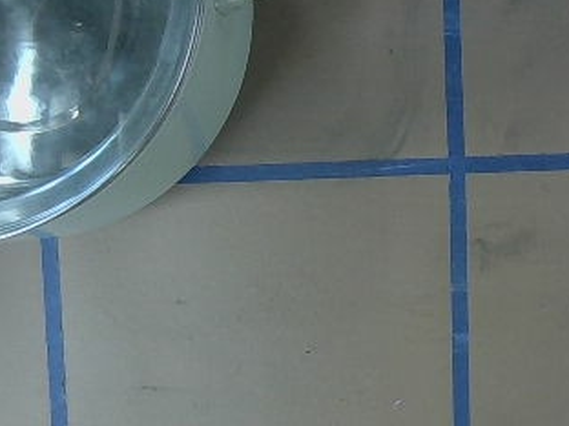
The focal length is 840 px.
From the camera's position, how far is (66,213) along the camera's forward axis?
36.9 centimetres

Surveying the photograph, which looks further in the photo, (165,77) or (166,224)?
(166,224)

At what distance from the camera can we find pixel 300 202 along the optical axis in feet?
1.622

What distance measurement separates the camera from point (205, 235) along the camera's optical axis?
0.503m

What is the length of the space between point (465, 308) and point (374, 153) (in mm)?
106

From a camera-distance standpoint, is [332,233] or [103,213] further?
[332,233]

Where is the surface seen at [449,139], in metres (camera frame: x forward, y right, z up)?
(0.481, 0.095, 0.043)

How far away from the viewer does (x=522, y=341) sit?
1.589ft

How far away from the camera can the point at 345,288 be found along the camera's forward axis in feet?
1.624

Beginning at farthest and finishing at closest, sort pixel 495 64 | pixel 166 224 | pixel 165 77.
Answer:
1. pixel 166 224
2. pixel 495 64
3. pixel 165 77

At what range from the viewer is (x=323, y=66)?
48.6 centimetres

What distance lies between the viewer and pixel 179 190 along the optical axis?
0.502 meters

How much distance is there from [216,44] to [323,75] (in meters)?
0.118

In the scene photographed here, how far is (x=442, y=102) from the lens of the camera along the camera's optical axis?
18.89 inches

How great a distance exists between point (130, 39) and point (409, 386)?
0.251 metres

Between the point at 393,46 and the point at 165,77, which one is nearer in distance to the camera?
the point at 165,77

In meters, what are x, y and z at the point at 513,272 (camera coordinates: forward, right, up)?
(0.482, 0.134, -0.035)

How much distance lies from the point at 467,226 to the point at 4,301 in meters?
0.277

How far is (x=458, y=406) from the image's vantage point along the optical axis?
1.615 feet

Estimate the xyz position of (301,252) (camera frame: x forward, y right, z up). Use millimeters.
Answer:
(496, 10, -23)

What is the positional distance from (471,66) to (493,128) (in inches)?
1.49

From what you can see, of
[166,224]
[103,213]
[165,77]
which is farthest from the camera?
[166,224]

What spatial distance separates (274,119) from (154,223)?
93mm
